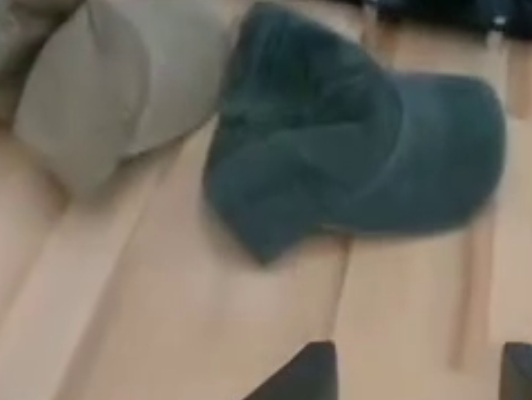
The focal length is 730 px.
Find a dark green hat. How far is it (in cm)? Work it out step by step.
Position in the image: (358, 146)
Endpoints: (219, 114), (476, 210)
Size in the image = sqrt((476 - 219)^2 + (210 - 114)^2) = 274 px
Real size: about 19.3 cm
Depth = focal length * real size / size in the image = 730 * 19.3 / 274 = 51.4 cm
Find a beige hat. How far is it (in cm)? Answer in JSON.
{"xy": [81, 65], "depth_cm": 44.5}
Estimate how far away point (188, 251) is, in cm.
45.6
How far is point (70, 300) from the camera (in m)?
0.426
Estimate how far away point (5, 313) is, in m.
0.415
